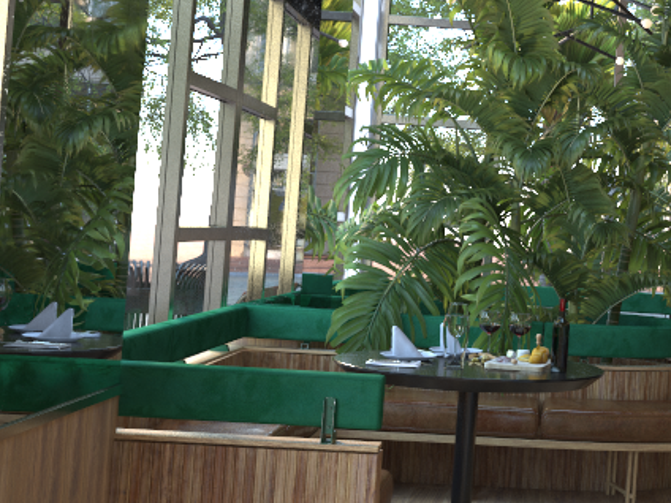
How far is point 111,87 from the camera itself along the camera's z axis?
4.18 meters

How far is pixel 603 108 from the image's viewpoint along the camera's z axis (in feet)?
26.1

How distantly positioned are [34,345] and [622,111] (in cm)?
491

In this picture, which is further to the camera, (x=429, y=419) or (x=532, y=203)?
(x=532, y=203)

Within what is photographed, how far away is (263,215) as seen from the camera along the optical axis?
24.4 feet

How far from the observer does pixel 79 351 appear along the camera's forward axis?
13.5 feet

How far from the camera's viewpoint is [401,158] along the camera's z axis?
7.49 m

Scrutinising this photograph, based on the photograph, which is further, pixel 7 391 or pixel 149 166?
pixel 149 166

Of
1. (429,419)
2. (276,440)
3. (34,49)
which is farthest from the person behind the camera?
(429,419)

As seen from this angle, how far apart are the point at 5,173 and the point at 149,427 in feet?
7.79

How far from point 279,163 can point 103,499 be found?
3242mm

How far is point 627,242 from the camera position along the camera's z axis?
7.45 meters

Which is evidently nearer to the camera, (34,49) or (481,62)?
(34,49)

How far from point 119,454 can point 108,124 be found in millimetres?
1005

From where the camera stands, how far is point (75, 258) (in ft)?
13.2

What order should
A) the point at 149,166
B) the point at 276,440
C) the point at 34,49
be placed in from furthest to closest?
1. the point at 149,166
2. the point at 276,440
3. the point at 34,49

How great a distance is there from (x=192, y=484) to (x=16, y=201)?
4.07 feet

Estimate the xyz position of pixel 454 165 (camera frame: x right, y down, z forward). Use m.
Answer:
(0.66, -0.48, 7.91)

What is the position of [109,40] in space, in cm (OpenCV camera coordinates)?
(-61, -59, 413)

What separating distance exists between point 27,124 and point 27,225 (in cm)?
25

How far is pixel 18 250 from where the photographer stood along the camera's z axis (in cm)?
361

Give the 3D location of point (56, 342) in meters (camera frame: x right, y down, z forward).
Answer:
(-0.70, 0.23, 3.92)

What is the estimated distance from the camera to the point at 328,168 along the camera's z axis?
7.97m
